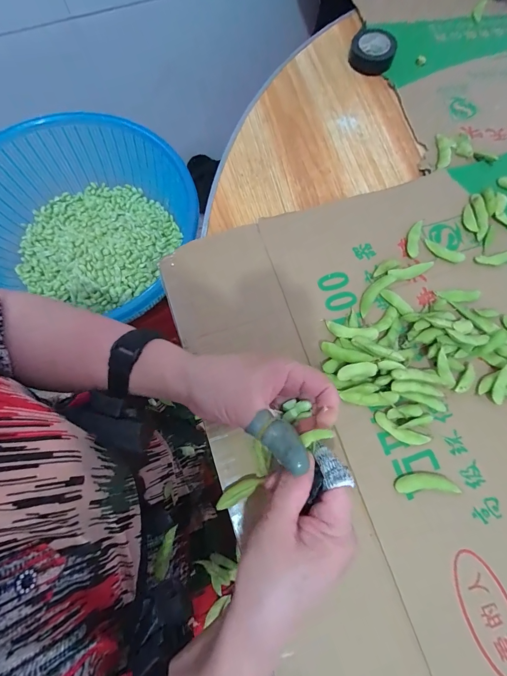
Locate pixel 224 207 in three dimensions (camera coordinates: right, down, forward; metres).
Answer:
(-0.034, -0.153, 0.375)

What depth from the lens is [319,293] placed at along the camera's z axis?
34.2 cm

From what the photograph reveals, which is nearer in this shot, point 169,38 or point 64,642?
point 64,642

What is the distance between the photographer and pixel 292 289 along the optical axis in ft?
1.120

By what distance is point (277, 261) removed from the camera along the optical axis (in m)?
0.347

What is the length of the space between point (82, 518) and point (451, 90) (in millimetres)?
642

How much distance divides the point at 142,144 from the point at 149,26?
1.377ft

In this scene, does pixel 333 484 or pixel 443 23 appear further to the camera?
pixel 443 23

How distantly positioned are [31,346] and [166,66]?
39.56 inches

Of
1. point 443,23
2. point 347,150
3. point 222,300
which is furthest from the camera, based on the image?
point 443,23

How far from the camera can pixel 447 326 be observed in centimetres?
30.8

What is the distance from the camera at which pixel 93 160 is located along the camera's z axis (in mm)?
616

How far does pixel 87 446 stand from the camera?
26.8 centimetres

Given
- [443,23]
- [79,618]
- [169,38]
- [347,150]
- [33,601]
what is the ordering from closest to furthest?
[33,601] < [79,618] < [347,150] < [443,23] < [169,38]

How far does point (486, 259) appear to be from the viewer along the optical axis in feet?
1.155

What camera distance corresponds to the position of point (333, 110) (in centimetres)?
41.8

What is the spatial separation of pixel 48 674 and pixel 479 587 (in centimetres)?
31.8

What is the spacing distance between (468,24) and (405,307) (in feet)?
1.587

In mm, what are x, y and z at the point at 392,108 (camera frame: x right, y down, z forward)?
(186, -307, 424)

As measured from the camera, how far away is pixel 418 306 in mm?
340

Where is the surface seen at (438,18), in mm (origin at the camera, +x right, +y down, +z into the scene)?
(273, -473, 471)

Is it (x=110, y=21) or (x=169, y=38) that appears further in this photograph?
(x=169, y=38)

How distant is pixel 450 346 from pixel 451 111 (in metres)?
0.335
